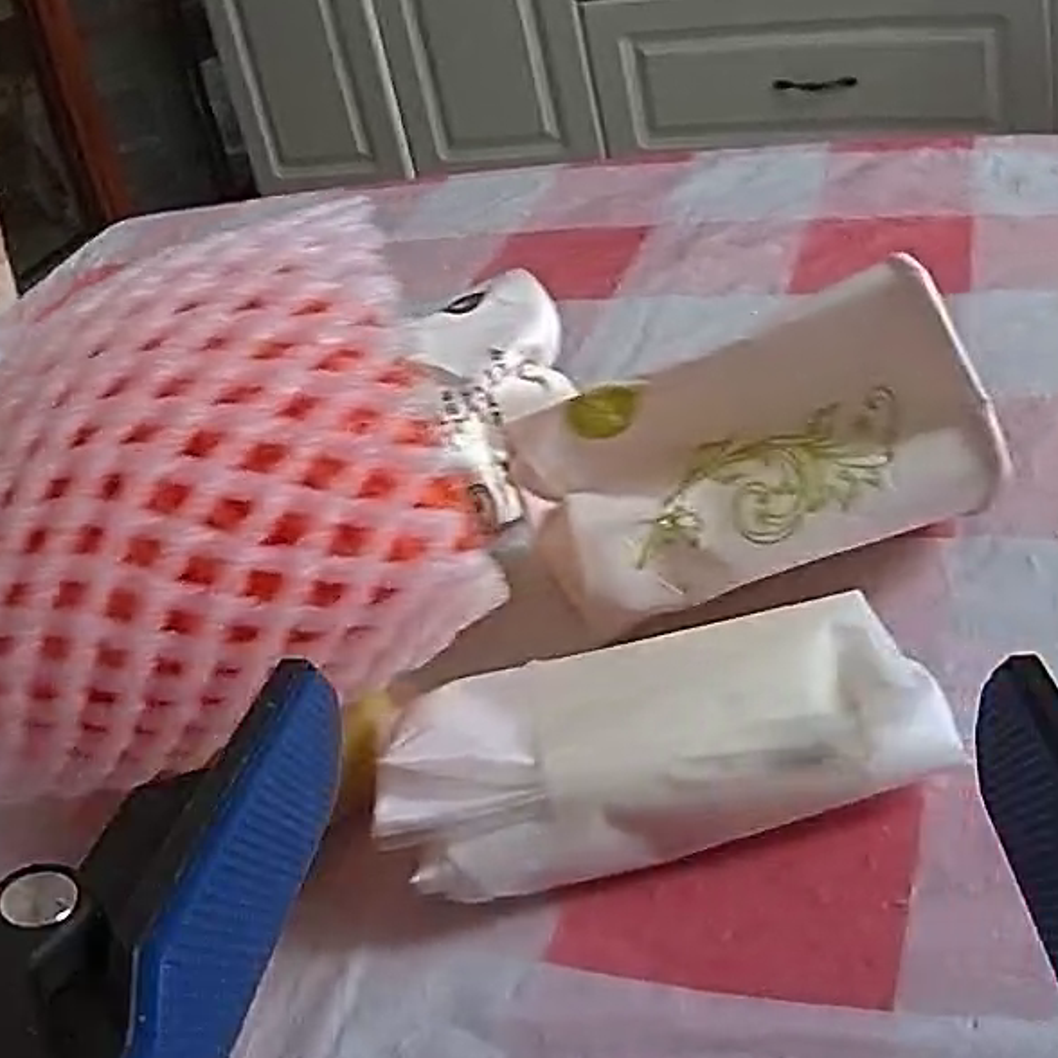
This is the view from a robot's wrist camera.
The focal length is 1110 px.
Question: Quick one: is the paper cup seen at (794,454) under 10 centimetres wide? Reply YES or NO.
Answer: YES

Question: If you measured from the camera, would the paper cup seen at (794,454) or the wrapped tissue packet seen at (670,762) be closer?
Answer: the wrapped tissue packet

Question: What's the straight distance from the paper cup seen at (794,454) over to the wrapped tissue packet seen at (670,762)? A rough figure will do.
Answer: About 7 centimetres, straight-line.

